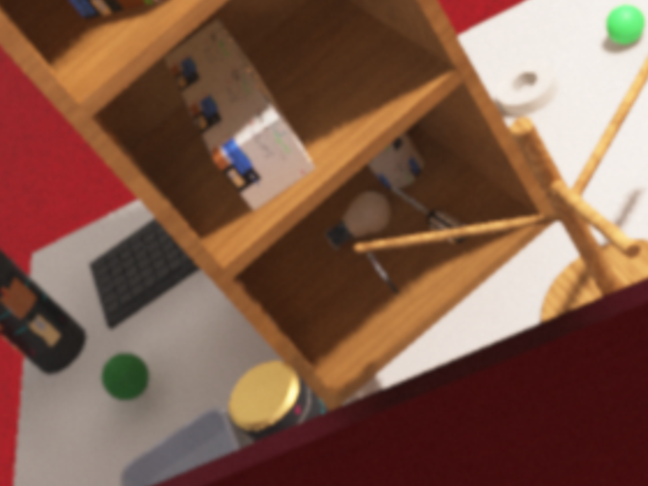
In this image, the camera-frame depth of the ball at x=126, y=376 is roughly 1.3 metres.
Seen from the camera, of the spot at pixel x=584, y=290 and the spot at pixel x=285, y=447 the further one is the spot at pixel x=584, y=290.
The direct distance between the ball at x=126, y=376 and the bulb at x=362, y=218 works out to 0.3 metres.
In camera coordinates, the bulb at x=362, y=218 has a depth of 1.3 metres.
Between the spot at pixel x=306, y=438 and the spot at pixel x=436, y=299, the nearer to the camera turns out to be the spot at pixel x=306, y=438.
